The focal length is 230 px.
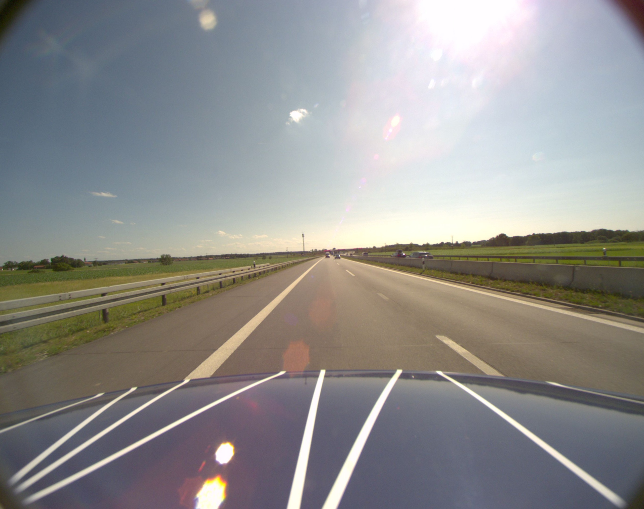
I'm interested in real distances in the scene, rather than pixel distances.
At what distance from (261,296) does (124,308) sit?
4.36 metres

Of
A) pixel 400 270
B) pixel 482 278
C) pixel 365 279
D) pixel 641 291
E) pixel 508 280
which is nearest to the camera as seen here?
pixel 641 291

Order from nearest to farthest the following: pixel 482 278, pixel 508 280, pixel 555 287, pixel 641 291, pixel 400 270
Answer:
1. pixel 641 291
2. pixel 555 287
3. pixel 508 280
4. pixel 482 278
5. pixel 400 270

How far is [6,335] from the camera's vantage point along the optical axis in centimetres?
390

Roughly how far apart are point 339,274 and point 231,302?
11.2 m

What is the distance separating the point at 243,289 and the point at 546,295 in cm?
1198

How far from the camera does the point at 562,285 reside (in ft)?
24.9

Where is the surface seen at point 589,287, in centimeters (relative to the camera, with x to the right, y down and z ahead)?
(802, 92, 680)

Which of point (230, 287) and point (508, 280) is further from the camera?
point (230, 287)

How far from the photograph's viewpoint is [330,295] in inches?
355

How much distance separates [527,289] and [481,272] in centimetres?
346

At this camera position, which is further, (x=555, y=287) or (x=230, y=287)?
(x=230, y=287)

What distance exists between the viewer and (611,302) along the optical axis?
6028mm

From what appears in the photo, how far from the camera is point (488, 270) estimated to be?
11.2 m

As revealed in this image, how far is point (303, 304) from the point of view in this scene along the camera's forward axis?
774cm

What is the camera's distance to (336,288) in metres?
11.0

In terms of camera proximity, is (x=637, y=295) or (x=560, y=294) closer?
(x=637, y=295)

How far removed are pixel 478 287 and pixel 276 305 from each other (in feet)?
28.8

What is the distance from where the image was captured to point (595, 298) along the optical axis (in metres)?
6.44

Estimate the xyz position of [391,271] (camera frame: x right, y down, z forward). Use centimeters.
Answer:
(584, 126, 1942)

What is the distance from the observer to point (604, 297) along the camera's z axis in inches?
248

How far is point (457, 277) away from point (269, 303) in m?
10.5

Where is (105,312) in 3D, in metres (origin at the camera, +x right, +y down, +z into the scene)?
(-5.35, 1.35, 5.54)
